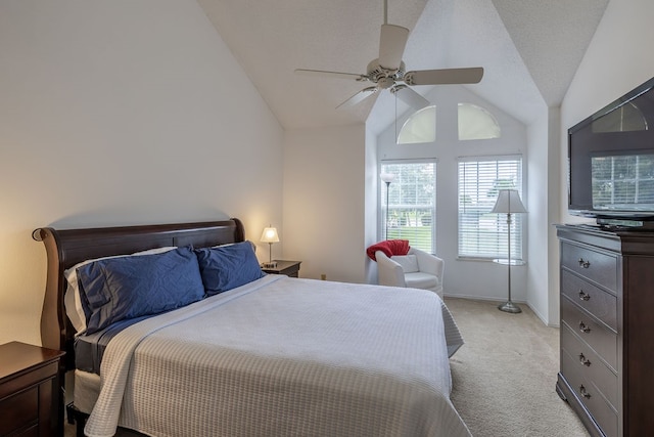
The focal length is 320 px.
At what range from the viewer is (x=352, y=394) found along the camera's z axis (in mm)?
1268

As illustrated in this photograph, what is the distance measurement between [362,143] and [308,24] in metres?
1.66

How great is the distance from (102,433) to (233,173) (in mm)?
2586

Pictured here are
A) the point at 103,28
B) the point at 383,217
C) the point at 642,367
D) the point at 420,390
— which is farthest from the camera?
the point at 383,217

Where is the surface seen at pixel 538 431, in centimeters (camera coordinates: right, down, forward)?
(130, 131, 197)

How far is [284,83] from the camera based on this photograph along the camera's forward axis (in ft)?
12.7

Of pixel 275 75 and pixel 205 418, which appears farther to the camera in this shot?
pixel 275 75

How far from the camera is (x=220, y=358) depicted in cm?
150

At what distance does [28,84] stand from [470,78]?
2.75 metres

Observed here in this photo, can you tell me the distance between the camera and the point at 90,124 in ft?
7.06

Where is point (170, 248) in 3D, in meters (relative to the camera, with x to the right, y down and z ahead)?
(-1.21, 0.23, 2.46)

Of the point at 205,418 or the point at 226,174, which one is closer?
the point at 205,418

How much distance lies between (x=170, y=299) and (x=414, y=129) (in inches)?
171

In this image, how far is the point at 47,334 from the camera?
1858mm

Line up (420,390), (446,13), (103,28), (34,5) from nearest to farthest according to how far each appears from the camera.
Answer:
(420,390)
(34,5)
(103,28)
(446,13)

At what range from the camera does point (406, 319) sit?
77.3 inches

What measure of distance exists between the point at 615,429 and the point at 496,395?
0.79 metres

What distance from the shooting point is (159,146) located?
2.67 m

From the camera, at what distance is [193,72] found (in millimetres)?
3014

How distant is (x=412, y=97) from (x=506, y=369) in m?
2.45

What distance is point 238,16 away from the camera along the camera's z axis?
318 cm

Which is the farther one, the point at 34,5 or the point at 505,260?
the point at 505,260

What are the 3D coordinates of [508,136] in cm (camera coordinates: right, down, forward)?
(264, -119, 463)
